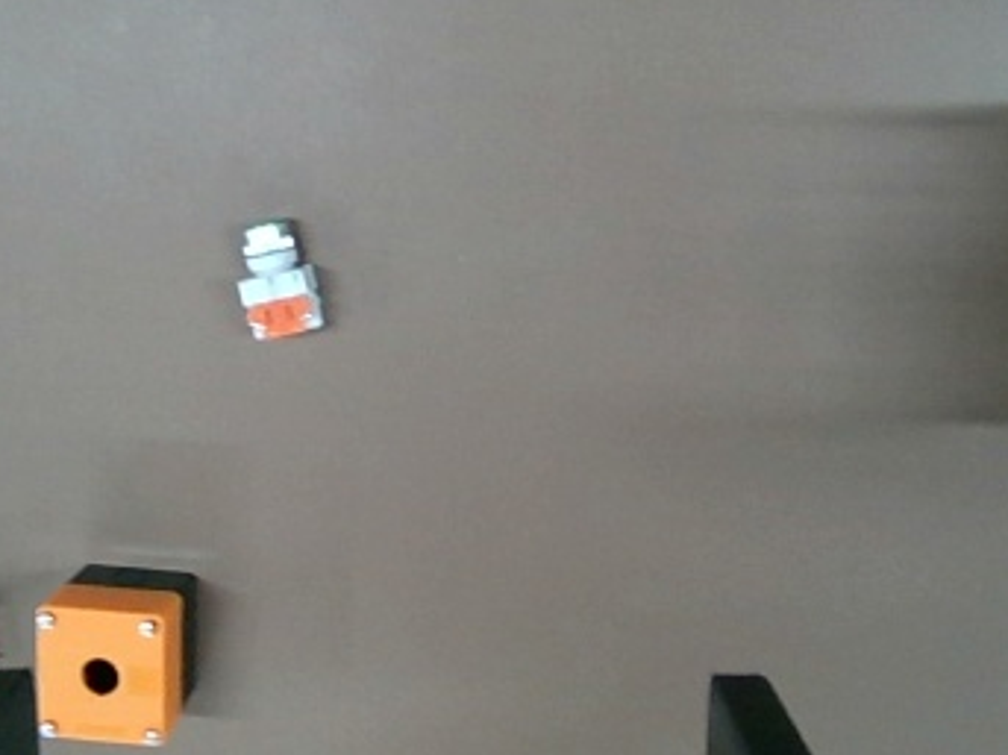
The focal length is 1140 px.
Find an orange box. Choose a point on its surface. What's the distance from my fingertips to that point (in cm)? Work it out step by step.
Where the fingertips would meet: at (372, 739), depth ≈ 16.4 cm
Orange box: at (119, 621), depth ≈ 61.7 cm
Forward = object depth - fingertip depth = 61.7 - 16.4 = 45.3 cm
Right of the fingertips ≈ -16.6 cm
Down from the fingertips ≈ 10.7 cm
Total distance = √(forward² + right² + down²) = √(45.3² + (-16.6)² + 10.7²) = 49.4 cm
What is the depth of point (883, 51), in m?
0.60
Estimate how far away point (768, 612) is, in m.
0.65
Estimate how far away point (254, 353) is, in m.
0.65
